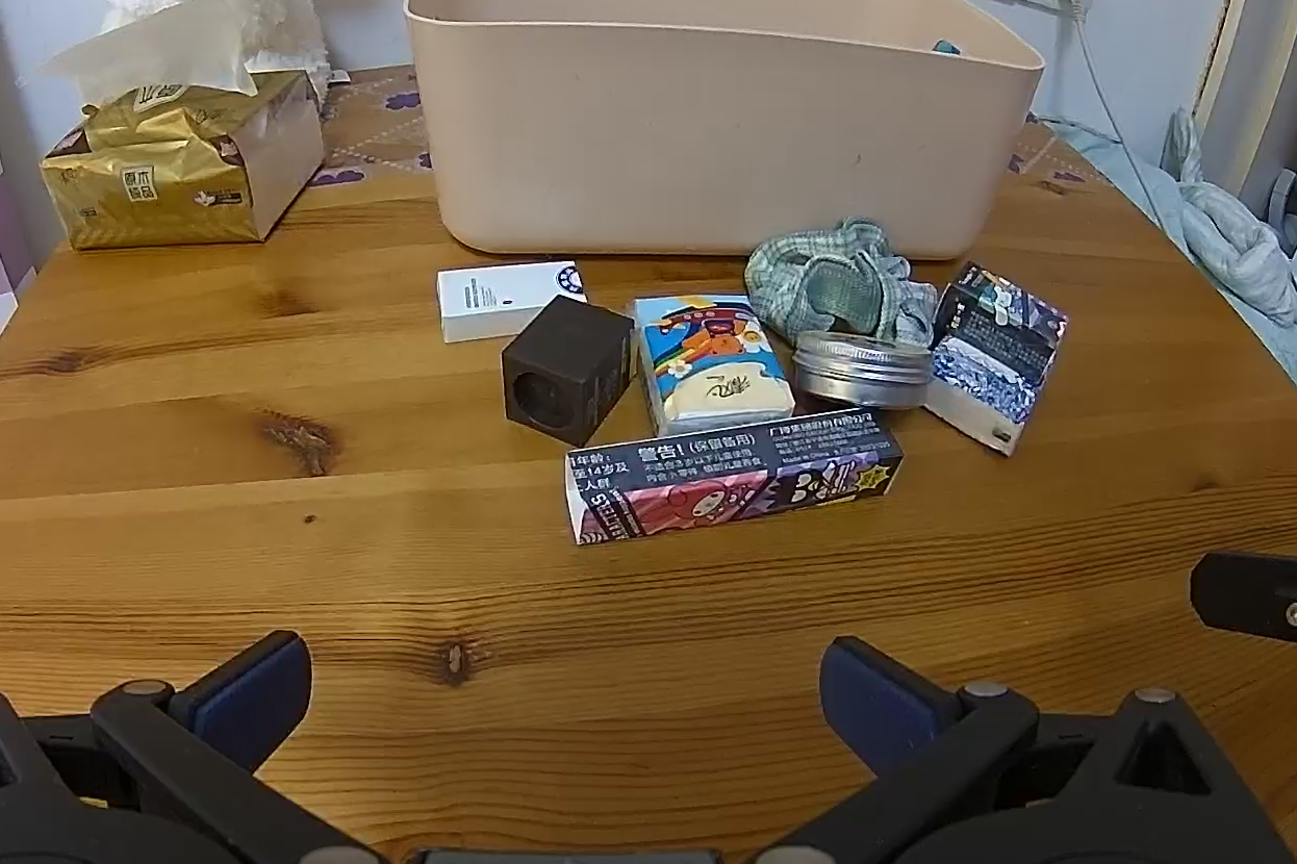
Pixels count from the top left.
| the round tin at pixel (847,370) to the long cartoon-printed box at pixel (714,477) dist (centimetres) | 6.4 |
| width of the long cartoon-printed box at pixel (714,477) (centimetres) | 3.0 |
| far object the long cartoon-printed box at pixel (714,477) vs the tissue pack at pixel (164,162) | tissue pack |
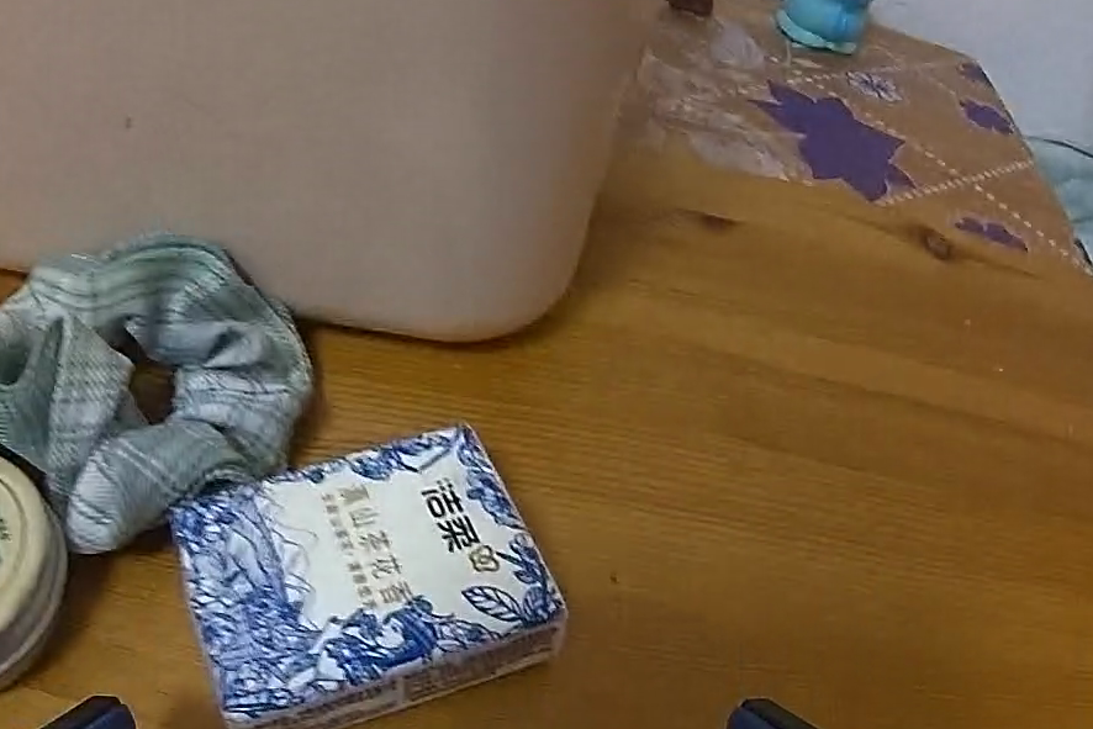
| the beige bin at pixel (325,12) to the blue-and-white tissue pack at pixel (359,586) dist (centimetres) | 10.3 |
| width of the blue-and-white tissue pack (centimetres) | 6.3 |
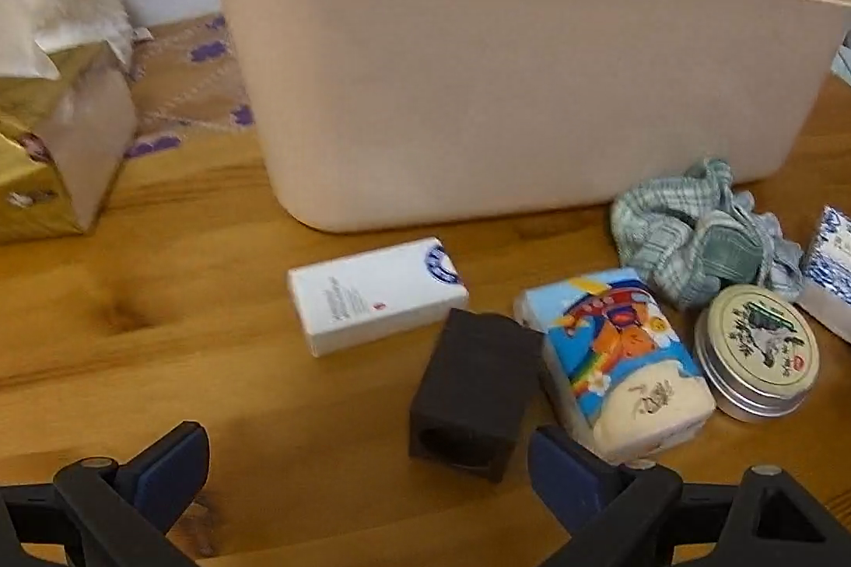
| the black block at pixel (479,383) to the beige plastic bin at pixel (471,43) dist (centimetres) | 10.4 |
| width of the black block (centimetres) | 3.1 |
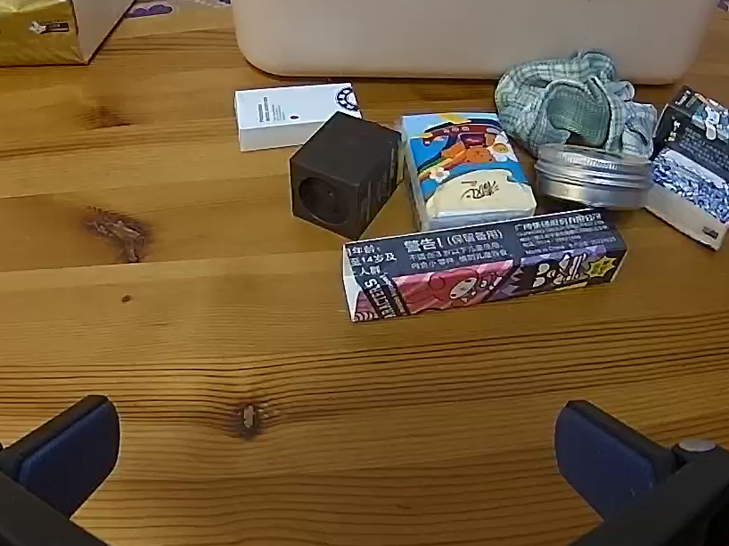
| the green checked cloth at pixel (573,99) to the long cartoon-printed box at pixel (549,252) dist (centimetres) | 9.2 |
